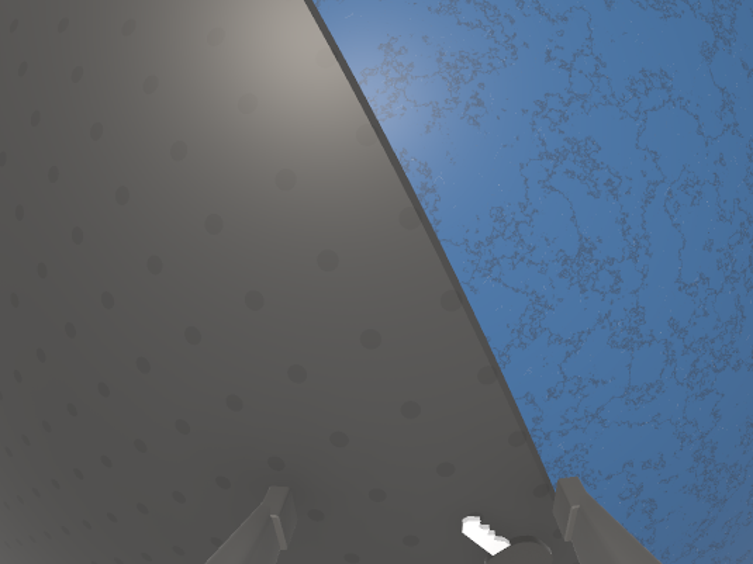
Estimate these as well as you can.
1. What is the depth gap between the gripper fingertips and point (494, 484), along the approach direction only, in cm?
Roughly 0.6 cm ahead of the tips.
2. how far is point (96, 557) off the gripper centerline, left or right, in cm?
My estimate is 15.9 cm to the left.
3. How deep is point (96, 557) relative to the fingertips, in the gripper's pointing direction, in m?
Around 0.008 m to go.
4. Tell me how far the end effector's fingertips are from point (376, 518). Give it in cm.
The gap is 2.0 cm.
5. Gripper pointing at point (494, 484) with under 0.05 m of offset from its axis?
yes
